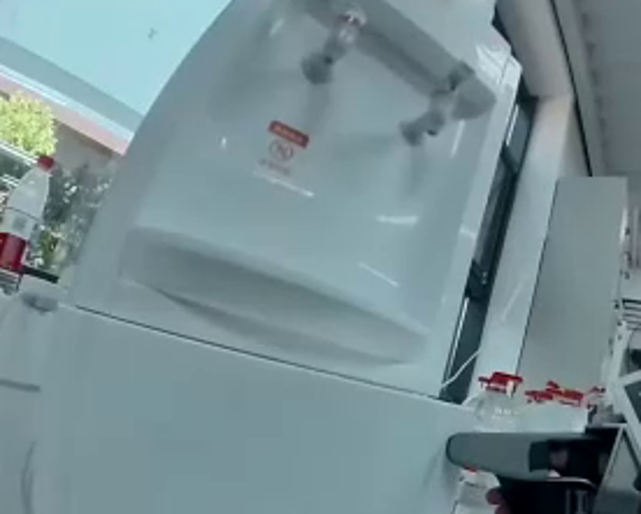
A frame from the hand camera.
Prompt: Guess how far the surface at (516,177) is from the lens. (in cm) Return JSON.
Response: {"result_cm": 204.7}

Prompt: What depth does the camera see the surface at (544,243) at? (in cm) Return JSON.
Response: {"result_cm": 172.4}

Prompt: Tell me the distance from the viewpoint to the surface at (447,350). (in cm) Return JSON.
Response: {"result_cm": 31.0}

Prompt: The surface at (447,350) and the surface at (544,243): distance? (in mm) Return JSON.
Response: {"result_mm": 1795}

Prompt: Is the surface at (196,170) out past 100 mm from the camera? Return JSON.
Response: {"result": true}

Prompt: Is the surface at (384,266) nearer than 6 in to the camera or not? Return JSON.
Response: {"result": false}

